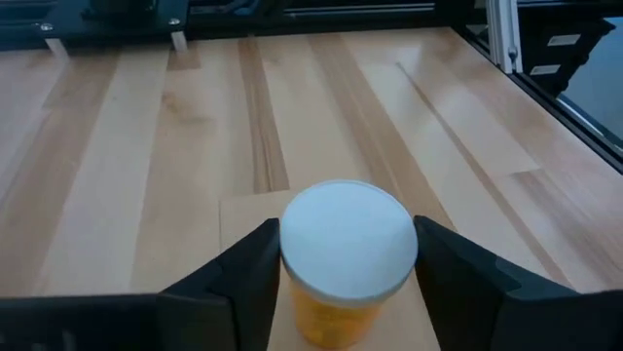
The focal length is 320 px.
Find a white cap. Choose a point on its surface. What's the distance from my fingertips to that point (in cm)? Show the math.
Where the fingertips would meet: at (343, 234), depth ~ 11.0 cm
White cap: at (348, 238), depth ~ 9.7 cm
Forward = object depth - fingertip depth = 9.7 - 11.0 = -1.3 cm
Right of the fingertips ~ 0.0 cm
Down from the fingertips ~ -0.1 cm
Straight-line distance = sqrt(forward**2 + right**2 + down**2) = sqrt((-1.3)**2 + 0.0**2 + (-0.1)**2) = 1.3 cm
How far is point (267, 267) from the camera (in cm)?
8.5
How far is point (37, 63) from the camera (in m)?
0.280
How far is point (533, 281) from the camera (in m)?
0.063
